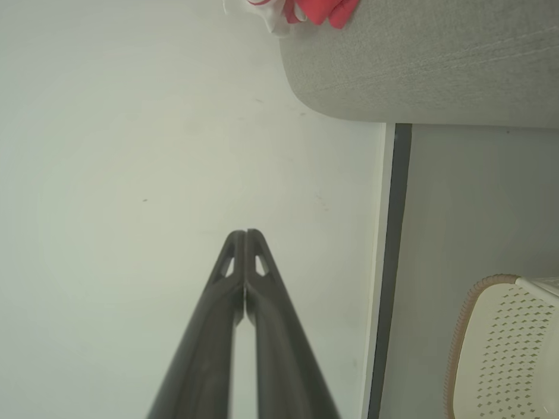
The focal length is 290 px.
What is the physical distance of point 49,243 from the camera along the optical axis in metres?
0.559

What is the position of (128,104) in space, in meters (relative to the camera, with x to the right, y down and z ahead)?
(-0.289, -0.202, 0.549)

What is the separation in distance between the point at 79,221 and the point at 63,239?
2.02 inches

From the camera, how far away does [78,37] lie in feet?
1.644

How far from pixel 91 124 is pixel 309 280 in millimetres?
594

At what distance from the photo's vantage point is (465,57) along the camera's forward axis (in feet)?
0.606

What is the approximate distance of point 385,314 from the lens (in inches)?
30.44

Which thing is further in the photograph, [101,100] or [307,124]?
[307,124]

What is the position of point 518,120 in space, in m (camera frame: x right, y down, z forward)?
(0.156, -0.058, 0.202)

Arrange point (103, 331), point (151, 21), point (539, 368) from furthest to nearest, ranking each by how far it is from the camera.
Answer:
point (103, 331) > point (151, 21) > point (539, 368)

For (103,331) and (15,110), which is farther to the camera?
(103,331)

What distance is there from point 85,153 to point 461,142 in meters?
0.706

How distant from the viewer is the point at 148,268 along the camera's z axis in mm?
628

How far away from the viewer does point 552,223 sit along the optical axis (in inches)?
16.61

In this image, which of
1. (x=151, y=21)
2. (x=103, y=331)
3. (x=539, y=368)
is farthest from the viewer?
(x=103, y=331)

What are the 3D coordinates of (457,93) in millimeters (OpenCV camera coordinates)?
(121, -79, 211)

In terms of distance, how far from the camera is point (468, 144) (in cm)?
53.8

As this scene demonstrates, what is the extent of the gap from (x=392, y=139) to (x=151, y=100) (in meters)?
0.535

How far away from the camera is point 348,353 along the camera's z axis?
83.3 centimetres

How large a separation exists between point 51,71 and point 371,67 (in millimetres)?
559

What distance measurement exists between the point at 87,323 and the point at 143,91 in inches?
20.63

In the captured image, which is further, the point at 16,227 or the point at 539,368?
the point at 16,227

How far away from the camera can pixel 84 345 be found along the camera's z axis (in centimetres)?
62.4
